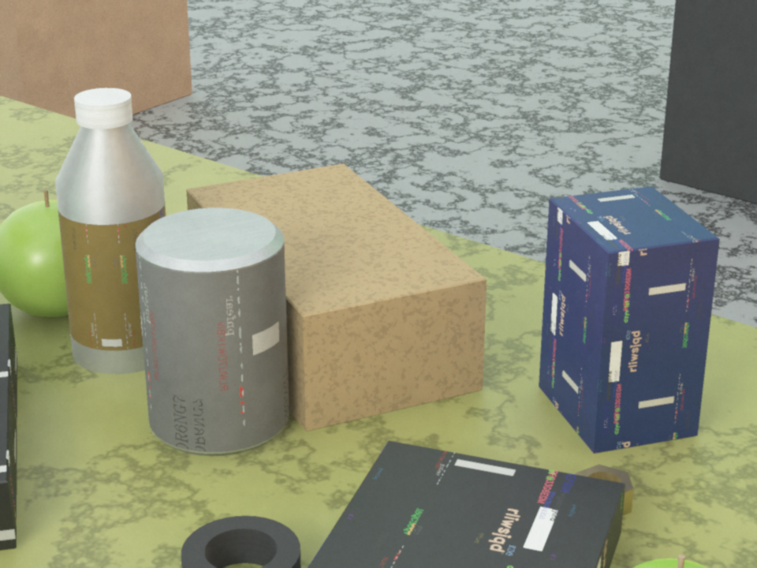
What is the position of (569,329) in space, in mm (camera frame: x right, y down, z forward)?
(99, 24, 755)

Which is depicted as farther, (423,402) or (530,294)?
(530,294)

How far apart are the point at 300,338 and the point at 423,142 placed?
2.612 meters

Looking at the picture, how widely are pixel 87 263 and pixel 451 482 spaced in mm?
251

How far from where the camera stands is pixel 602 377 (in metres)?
0.727

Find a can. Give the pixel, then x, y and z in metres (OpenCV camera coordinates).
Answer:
(214,330), at (-0.080, 0.022, 0.708)

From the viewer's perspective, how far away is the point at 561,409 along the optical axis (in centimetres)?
77.9

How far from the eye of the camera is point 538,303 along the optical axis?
90.4 centimetres

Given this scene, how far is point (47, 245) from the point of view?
84.5cm

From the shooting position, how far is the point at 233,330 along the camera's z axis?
711 millimetres

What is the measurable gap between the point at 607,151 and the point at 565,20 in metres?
1.097

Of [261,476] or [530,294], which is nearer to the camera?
[261,476]

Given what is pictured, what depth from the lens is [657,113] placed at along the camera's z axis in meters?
3.517

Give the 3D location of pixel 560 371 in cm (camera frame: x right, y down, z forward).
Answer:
(9.7, 4.6, 77.4)

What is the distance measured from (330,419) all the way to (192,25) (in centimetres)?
358.1

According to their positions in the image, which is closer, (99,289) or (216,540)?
(216,540)

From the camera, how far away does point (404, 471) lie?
0.679 m

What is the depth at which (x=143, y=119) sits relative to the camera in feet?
11.382
